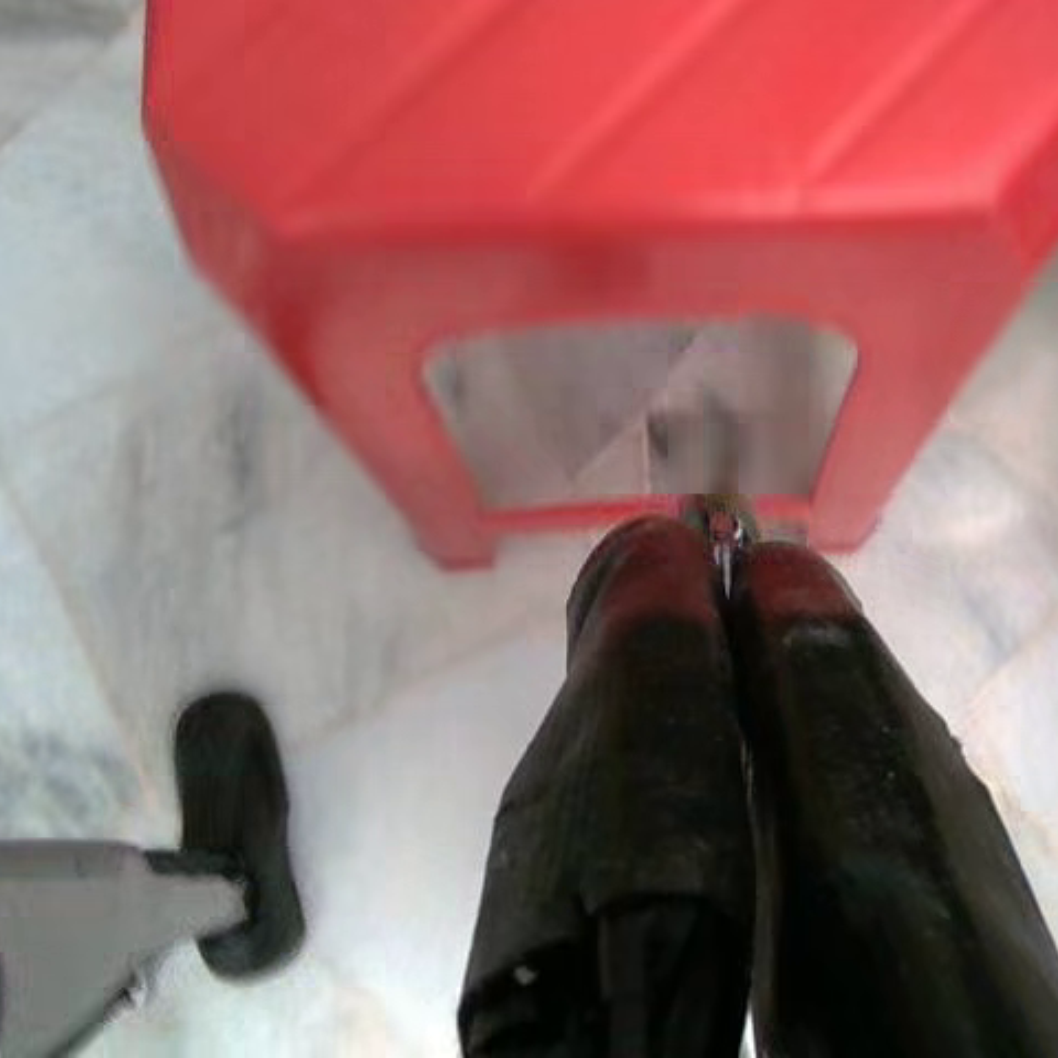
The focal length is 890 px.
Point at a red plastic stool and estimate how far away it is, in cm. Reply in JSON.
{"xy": [400, 177], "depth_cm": 23.3}
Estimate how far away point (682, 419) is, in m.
0.671
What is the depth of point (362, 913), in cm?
61.9
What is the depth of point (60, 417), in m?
0.676
